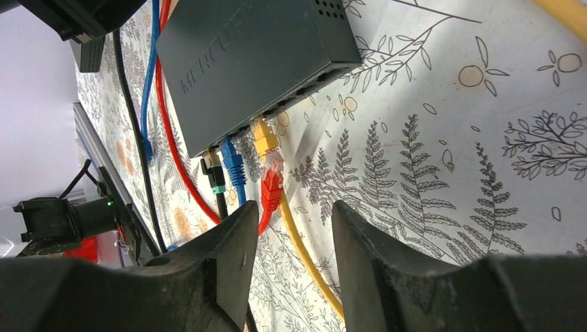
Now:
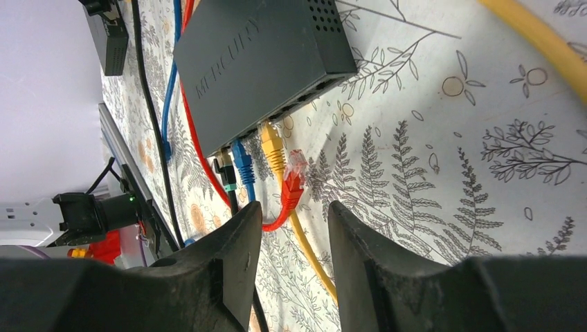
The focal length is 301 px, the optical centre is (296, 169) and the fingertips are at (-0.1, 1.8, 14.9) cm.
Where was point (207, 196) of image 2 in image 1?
[192, 200]
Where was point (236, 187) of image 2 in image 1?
[224, 189]
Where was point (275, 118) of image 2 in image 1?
[269, 114]
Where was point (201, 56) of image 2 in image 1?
[187, 47]
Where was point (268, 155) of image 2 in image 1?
[261, 154]
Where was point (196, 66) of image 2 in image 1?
[180, 58]
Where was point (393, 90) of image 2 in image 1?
[402, 82]
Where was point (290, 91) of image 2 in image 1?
[288, 83]
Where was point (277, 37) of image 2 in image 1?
[275, 23]
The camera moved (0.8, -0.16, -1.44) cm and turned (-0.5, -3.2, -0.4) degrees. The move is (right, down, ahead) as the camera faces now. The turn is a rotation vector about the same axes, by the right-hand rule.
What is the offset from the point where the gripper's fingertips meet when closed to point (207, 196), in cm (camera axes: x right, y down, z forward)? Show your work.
Same point in image 1: (192, 200)
Lens distortion: small
Without the rotation = (192, 200) rotated by (0.5, 3.2, 0.4) degrees = (210, 196)
Parallax in x = 210 − 207 = 3 px, too small to triangulate
Depth by eye ≈ 33.9 cm
Right of the camera = (x − centre x) × depth / focal length = (207 − 296) × 33.9 / 301 = -10.0 cm
Down from the camera = (y − centre y) × depth / focal length = (196 − 169) × 33.9 / 301 = 3.0 cm
From the fingertips = (right, down, depth) − fingertips = (-10.0, 3.0, 33.9) − (-0.1, 1.8, 14.9) = (-9.9, 1.2, 19.0) cm
Would the fingertips close on that exact spot? no
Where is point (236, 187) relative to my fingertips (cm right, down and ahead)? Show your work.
Same point in image 1: (224, 189)
Lens distortion: small
Without the rotation = (224, 189) rotated by (0.5, 3.2, 0.4) degrees = (241, 186)
Parallax in x = 241 − 236 = 5 px, too small to triangulate
Depth by eye ≈ 25.5 cm
Right of the camera = (x − centre x) × depth / focal length = (236 − 296) × 25.5 / 301 = -5.1 cm
Down from the camera = (y − centre y) × depth / focal length = (187 − 169) × 25.5 / 301 = 1.5 cm
From the fingertips = (right, down, depth) − fingertips = (-5.1, 1.5, 25.5) − (-0.1, 1.8, 14.9) = (-5.0, -0.3, 10.6) cm
Would the fingertips close on that exact spot? no
